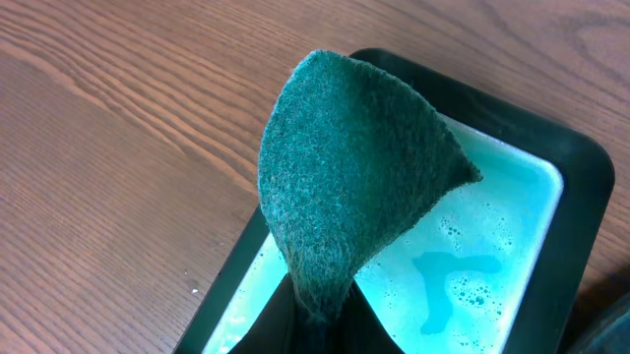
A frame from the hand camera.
For the log: distance between the spot at (490, 284) and the spot at (569, 175) (mm)? Digits only. -> 94
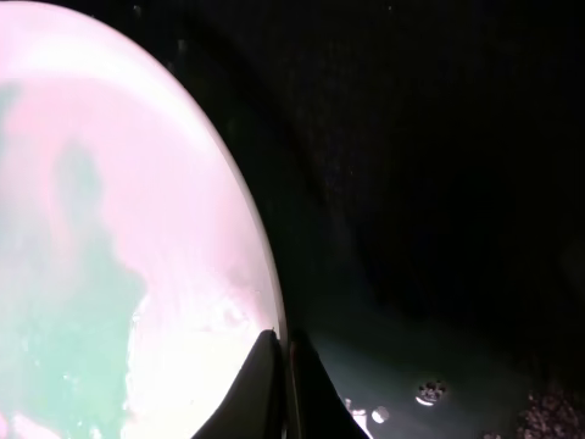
For the log: distance between the spot at (240, 157) and the spot at (300, 201) (mm)? Digits only. -> 21
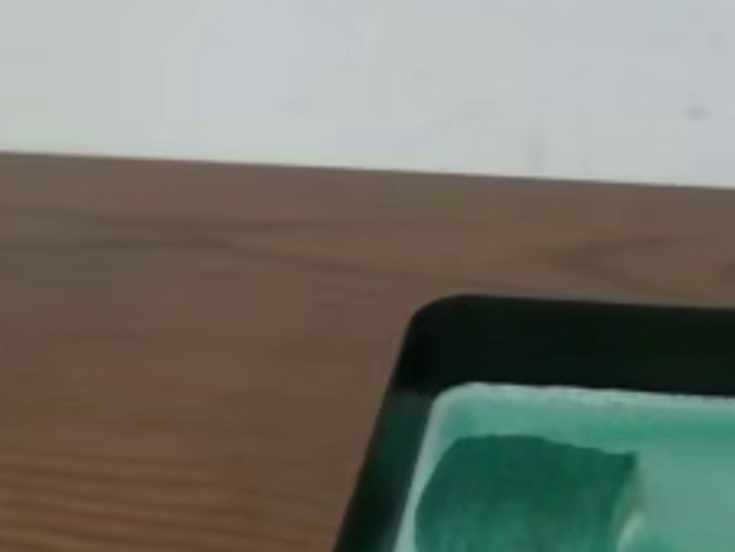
For the log: distance between the spot at (102, 445) and the spot at (197, 373) (mm)? Digits only. -> 55
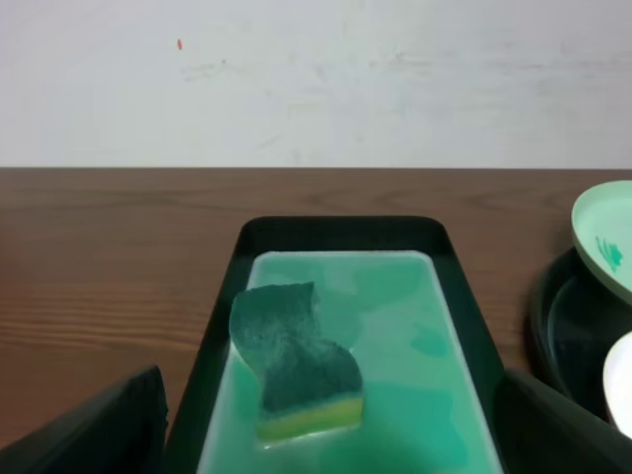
For the log: distance between the spot at (466, 79) and the spot at (103, 102) (mm)? Digits only. -> 469
